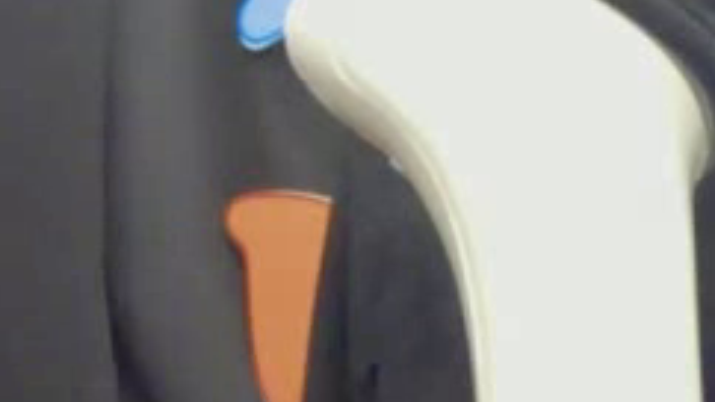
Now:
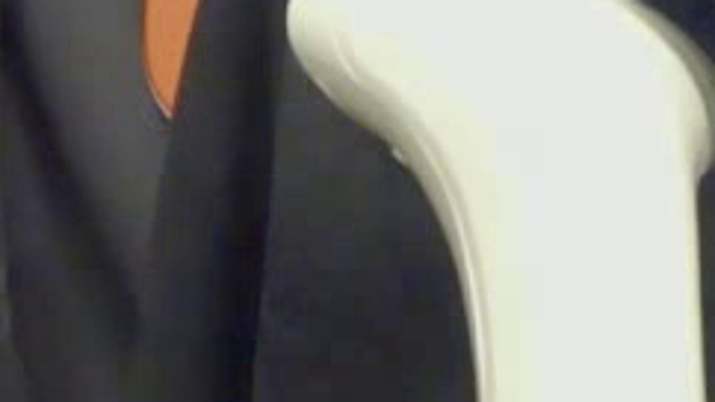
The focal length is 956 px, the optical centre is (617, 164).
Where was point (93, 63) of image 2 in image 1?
[209, 385]
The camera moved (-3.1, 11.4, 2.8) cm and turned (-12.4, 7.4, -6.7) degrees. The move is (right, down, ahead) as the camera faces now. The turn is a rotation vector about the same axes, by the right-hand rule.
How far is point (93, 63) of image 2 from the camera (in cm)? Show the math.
Match in image 1: (209, 385)
Lens distortion: too large to triangulate
Estimated depth ≈ 79.4 cm
